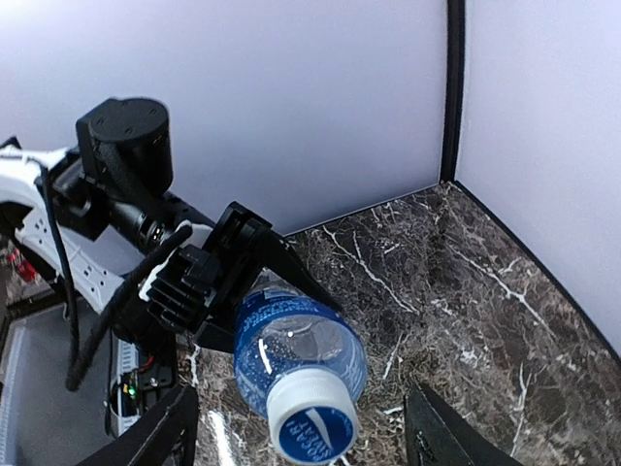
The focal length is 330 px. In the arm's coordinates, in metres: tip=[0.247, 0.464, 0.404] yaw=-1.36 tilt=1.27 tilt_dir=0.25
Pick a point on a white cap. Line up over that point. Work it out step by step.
White cap: at (311, 412)
Where the gripper would land: (302, 402)
Error right in the image ≈ 0.003 m
Error up in the image ≈ -0.003 m
Image right, in the arm's axes = (cos(yaw), sin(yaw)) = (cos(-1.36), sin(-1.36)) = (0.209, -0.978)
Image up, in the arm's axes = (-sin(yaw), cos(yaw)) = (0.978, 0.209)
Move = error right × image right + error up × image up = 0.003 × (0.209, -0.978) + (-0.003) × (0.978, 0.209) = (-0.002, -0.004) m
Goal = tip + move = (0.247, 0.464) + (-0.002, -0.004) = (0.245, 0.460) m
Length of the move = √((-0.002)² + (-0.004)²) = 0.004 m
Lined up before moving (within 0.02 m)? 0.004 < 0.02, so yes
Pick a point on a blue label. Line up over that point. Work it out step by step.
Blue label: at (317, 434)
Where the gripper would land: (302, 402)
Error right in the image ≈ 0.004 m
Error up in the image ≈ -0.009 m
Image right, in the arm's axes = (cos(yaw), sin(yaw)) = (cos(-1.36), sin(-1.36)) = (0.209, -0.978)
Image up, in the arm's axes = (-sin(yaw), cos(yaw)) = (0.978, 0.209)
Move = error right × image right + error up × image up = 0.004 × (0.209, -0.978) + (-0.009) × (0.978, 0.209) = (-0.008, -0.006) m
Goal = tip + move = (0.247, 0.464) + (-0.008, -0.006) = (0.239, 0.458) m
Length of the move = √((-0.008)² + (-0.006)²) = 0.010 m
Lined up before moving (within 0.02 m)? 0.010 < 0.02, so yes
